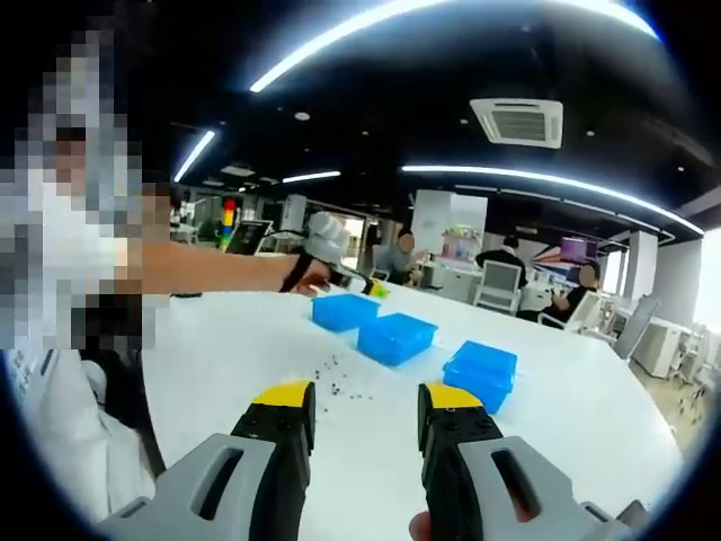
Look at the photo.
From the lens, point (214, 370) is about 0.29 metres away.
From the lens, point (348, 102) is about 2.24 metres away.
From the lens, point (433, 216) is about 4.06 metres away.
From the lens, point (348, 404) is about 0.29 metres away.
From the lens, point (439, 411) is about 0.08 metres away.
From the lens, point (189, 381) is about 0.24 metres away.
